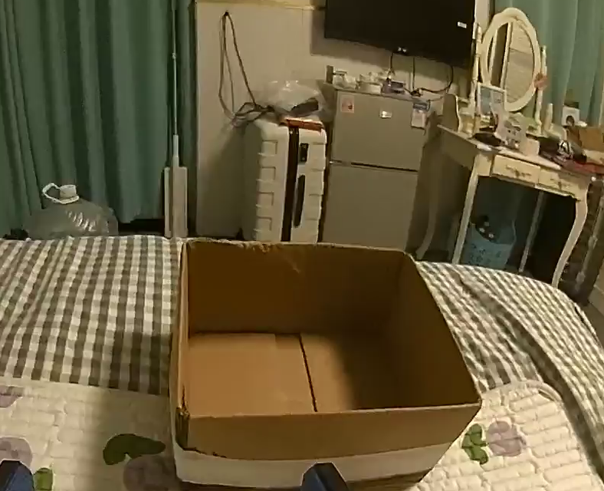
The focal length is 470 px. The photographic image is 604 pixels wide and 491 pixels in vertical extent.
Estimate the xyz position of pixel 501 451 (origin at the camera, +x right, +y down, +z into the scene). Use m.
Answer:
(0.198, 0.173, 0.385)

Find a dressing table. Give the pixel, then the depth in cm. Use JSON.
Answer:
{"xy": [519, 160], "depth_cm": 186.4}

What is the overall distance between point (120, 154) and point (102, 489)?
6.507ft

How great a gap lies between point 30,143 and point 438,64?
6.395ft

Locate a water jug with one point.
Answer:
[68,214]

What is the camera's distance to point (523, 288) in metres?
0.657

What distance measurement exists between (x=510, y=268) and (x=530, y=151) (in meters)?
0.733

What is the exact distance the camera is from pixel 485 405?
1.416 ft

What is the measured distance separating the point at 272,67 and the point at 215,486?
1.973m

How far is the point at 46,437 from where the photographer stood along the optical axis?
11.88 inches

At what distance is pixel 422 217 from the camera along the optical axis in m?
2.328

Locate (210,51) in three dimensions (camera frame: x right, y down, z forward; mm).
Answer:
(-346, -869, 1955)

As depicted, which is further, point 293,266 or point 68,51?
point 68,51

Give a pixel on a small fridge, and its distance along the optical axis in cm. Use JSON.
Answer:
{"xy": [375, 160], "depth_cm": 187.6}

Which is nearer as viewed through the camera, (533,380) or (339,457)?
(339,457)

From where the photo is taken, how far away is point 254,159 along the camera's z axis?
1855mm

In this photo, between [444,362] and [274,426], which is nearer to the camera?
[274,426]

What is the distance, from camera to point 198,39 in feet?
6.314

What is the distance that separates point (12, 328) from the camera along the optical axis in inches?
15.16

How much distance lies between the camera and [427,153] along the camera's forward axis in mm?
2198
